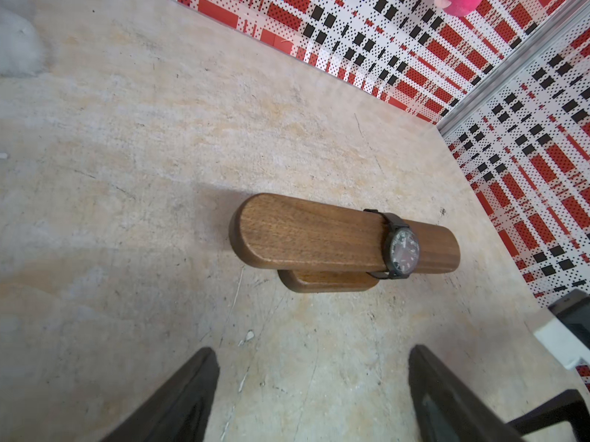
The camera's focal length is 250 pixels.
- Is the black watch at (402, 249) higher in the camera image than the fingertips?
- Yes.
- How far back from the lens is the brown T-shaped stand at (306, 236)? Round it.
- It's roughly 7 inches from the lens.
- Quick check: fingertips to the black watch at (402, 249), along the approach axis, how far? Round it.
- About 5 inches, forward only.
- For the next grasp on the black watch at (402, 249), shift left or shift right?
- Right, no doubt.
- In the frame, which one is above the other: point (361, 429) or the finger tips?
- In the frame, the finger tips are above point (361, 429).
